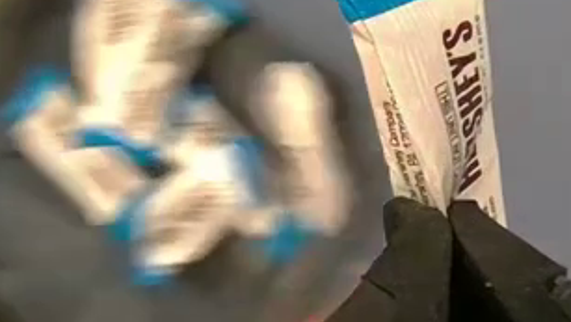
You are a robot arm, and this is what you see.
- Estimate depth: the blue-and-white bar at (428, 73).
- 9.1 cm
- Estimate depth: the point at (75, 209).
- 30.7 cm
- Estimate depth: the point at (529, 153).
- 23.1 cm
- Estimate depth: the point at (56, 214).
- 30.9 cm
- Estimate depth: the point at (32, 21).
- 32.5 cm
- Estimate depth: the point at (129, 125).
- 27.4 cm
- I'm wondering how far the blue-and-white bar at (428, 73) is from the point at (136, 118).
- 20.0 cm
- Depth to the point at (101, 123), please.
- 28.2 cm
